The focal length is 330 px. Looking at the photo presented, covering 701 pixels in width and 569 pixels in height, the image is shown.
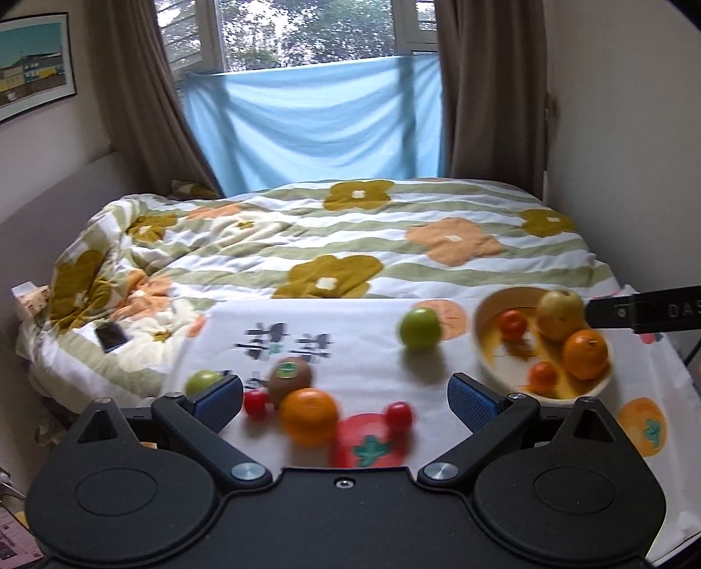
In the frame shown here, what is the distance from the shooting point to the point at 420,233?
3.212ft

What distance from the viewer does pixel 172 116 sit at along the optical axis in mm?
1285

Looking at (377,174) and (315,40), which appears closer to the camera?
(315,40)

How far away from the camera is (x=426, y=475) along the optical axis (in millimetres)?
61

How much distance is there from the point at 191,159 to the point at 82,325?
1094 millimetres

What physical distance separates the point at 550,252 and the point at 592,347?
66.8 centimetres

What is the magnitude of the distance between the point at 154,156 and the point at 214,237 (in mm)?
877

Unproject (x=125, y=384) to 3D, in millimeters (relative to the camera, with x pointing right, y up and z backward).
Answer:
(-511, -190, -620)

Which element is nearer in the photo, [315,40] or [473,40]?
[473,40]

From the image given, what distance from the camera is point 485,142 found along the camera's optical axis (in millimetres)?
1301

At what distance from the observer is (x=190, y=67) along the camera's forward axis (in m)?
1.226

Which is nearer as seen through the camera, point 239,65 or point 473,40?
point 473,40

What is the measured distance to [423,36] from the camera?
113.8 centimetres

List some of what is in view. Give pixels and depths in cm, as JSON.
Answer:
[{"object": "white cloth", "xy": [351, 323], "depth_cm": 44.4}, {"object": "flowered blanket", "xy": [394, 244], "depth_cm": 93.4}]

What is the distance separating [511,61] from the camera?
102.2 centimetres

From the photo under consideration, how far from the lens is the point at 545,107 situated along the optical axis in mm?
1074

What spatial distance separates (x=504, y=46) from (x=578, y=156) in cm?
58.9

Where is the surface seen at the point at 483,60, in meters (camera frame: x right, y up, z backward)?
(0.600, 1.057, -1.031)
